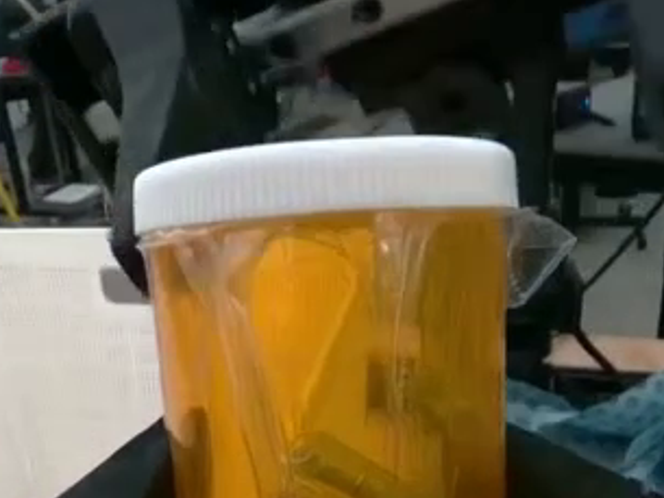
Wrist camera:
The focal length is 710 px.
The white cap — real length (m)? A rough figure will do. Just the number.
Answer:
0.05
